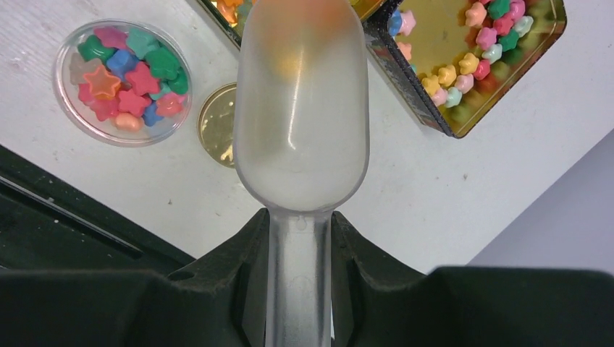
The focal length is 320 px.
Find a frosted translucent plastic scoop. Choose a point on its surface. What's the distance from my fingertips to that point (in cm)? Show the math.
Where the fingertips would meet: at (298, 211), depth ≈ 14.9 cm
Frosted translucent plastic scoop: at (301, 111), depth ≈ 12.2 cm
Forward = object depth - fingertip depth = 12.2 - 14.9 = -2.7 cm
Right of the fingertips ≈ 0.2 cm
Down from the fingertips ≈ -4.2 cm
Distance = sqrt(forward^2 + right^2 + down^2) = sqrt((-2.7)^2 + 0.2^2 + (-4.2)^2) = 5.0 cm
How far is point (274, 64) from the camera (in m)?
0.125
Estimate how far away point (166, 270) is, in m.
0.346
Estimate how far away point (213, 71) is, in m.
0.275
